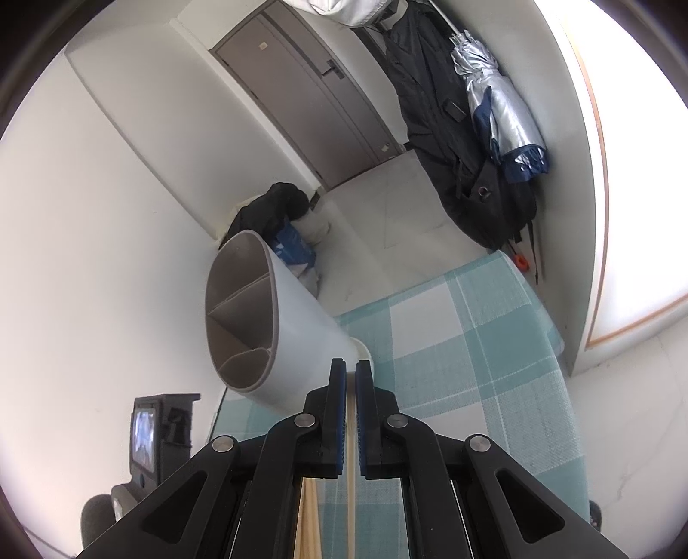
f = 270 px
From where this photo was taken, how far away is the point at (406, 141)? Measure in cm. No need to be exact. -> Approximately 205 centimetres.
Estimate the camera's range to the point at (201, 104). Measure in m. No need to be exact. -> 1.35 metres or so.
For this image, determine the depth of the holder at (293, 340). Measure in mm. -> Approximately 184 millimetres.
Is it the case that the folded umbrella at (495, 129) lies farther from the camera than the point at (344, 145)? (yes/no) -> No
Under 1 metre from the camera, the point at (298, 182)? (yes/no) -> No
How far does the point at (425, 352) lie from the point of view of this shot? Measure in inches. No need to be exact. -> About 10 inches.
